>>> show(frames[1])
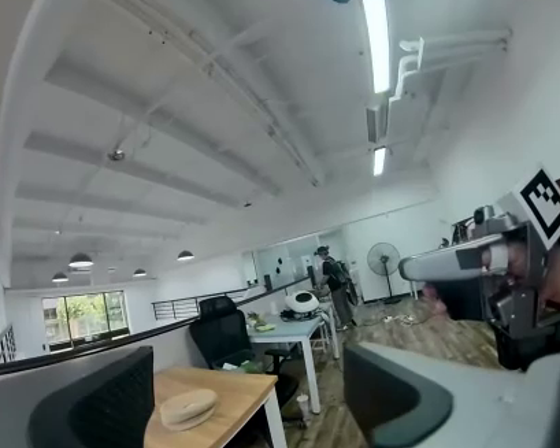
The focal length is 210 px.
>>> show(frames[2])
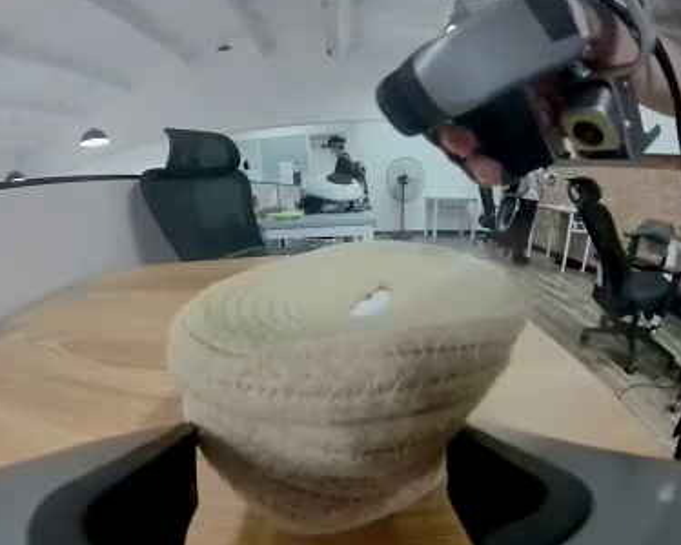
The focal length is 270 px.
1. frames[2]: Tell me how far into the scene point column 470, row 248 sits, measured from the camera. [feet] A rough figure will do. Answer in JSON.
{"result_ft": 14}
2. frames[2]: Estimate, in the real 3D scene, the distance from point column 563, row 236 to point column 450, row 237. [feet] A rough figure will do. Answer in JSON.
{"result_ft": 7}
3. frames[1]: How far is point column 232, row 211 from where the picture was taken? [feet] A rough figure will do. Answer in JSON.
{"result_ft": 22}
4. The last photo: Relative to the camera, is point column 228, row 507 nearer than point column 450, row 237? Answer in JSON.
{"result": true}
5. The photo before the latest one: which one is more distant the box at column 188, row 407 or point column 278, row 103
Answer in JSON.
{"result": "point column 278, row 103"}
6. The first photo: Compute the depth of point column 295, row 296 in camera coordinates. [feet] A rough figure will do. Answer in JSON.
{"result_ft": 7}
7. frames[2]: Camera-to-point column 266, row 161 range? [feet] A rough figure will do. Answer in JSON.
{"result_ft": 17}
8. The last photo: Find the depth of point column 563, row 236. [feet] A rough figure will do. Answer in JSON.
{"result_ft": 11}
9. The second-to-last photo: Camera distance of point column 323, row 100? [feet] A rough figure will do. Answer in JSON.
{"result_ft": 10}
